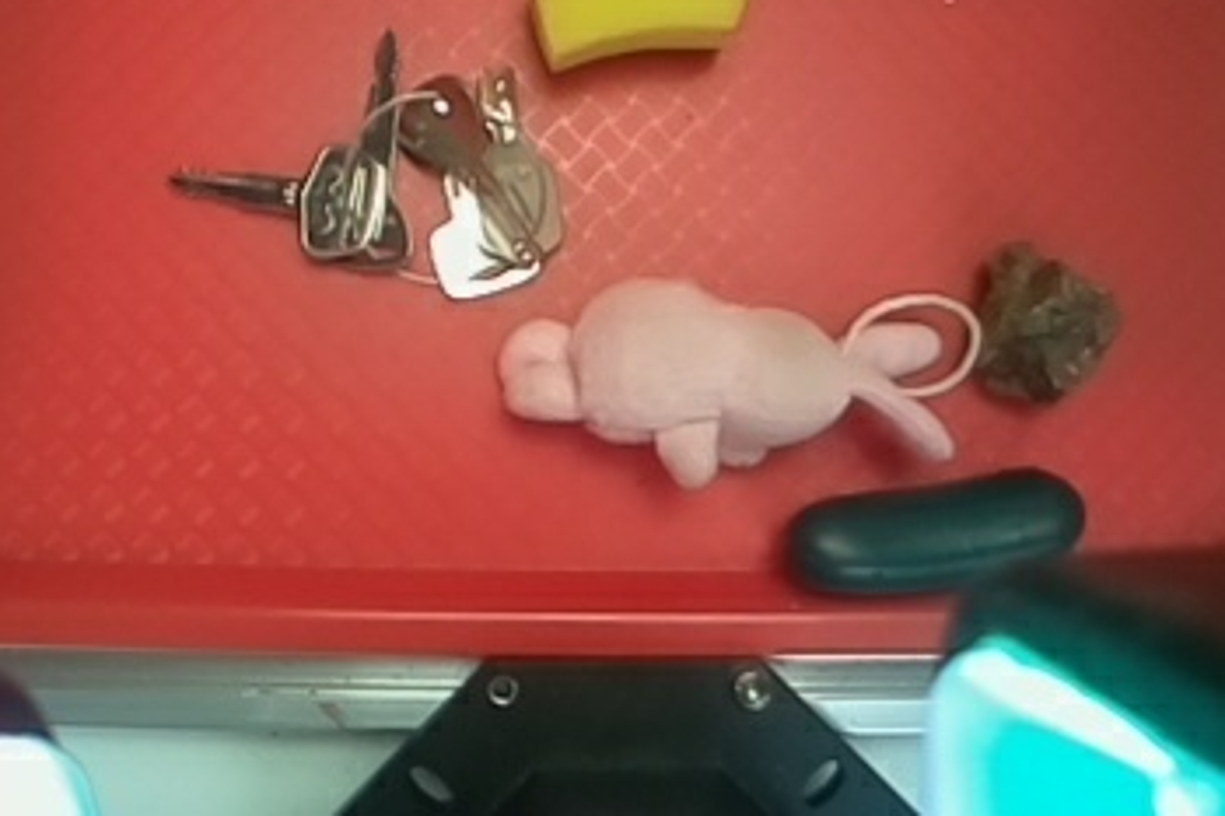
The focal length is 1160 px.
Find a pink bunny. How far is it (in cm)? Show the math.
Location: (670, 365)
Edge pixels: (501, 375), (921, 398)
Span in the image = √((921 − 501)² + (398 − 375)²) = 421 px
True span ≈ 10.0 cm
Distance = focal length × true span ÷ span in the image = 1160 × 10.0 ÷ 421 = 27.6 cm
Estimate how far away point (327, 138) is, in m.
0.30
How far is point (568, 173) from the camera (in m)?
0.30
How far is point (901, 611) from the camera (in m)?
0.28
